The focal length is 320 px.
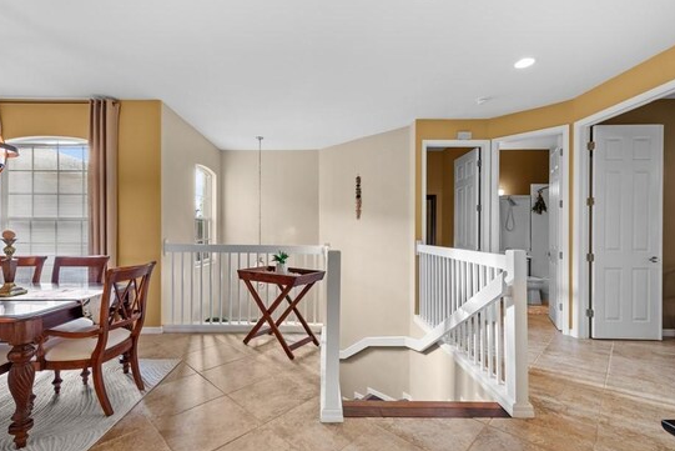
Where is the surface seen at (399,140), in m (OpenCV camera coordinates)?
(0.90, -1.23, 4.78)

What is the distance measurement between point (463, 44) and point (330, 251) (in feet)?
6.62

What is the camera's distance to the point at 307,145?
5.75 metres

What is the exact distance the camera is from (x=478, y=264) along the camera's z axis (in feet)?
8.60

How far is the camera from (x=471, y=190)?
452cm

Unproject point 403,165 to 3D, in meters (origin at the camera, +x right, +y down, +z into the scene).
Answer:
(0.95, -0.86, 4.73)

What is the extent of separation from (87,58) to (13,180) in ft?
6.99

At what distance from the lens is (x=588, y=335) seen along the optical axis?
11.8ft

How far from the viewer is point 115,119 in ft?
11.7

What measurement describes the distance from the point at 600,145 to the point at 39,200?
653cm

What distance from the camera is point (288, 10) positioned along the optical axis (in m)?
2.22

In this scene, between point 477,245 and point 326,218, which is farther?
point 326,218

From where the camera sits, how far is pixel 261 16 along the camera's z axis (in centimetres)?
228

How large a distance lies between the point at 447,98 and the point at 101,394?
4.11 metres

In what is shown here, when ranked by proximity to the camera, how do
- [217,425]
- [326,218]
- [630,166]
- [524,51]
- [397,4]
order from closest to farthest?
1. [217,425]
2. [397,4]
3. [524,51]
4. [630,166]
5. [326,218]

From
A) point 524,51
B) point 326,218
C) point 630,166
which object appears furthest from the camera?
point 326,218

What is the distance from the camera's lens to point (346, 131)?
16.4ft

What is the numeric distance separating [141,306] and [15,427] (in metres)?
0.88

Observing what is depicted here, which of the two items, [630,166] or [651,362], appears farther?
[630,166]

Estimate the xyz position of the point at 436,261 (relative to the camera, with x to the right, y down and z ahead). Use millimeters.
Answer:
(1125, 427, 3706)

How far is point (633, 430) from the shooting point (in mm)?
1906

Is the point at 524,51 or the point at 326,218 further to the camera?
the point at 326,218

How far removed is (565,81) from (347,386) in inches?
177
